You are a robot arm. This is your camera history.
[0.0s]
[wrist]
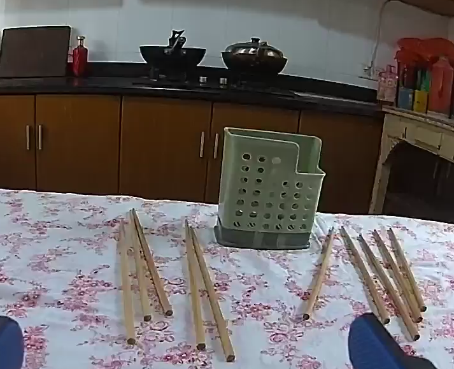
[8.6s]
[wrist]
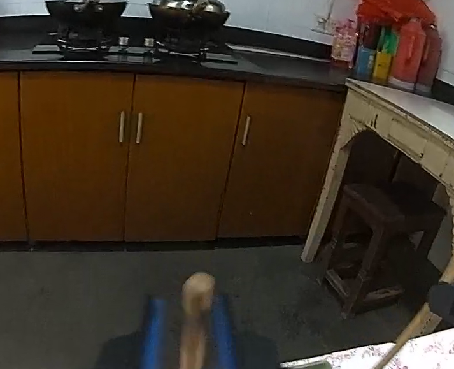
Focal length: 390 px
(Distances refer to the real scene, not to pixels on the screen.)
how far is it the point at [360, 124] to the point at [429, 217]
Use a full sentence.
distance from the point at [360, 124] to the point at [429, 217] is roughly 42.1 centimetres

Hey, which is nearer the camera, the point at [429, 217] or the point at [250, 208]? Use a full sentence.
Depth-wise, of the point at [429, 217] and the point at [250, 208], the nearer is the point at [429, 217].

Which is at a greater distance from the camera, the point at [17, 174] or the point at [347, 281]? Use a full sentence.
Comparing the point at [347, 281] and the point at [17, 174], the more distant object is the point at [347, 281].

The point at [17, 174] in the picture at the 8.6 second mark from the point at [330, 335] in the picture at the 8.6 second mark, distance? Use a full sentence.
The segment joining the point at [17, 174] in the picture at the 8.6 second mark and the point at [330, 335] in the picture at the 8.6 second mark has a length of 124.4 centimetres.

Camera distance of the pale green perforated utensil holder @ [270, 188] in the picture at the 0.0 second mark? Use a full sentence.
The distance from the camera to the pale green perforated utensil holder @ [270, 188] in the picture at the 0.0 second mark comes out to 48.1 centimetres.

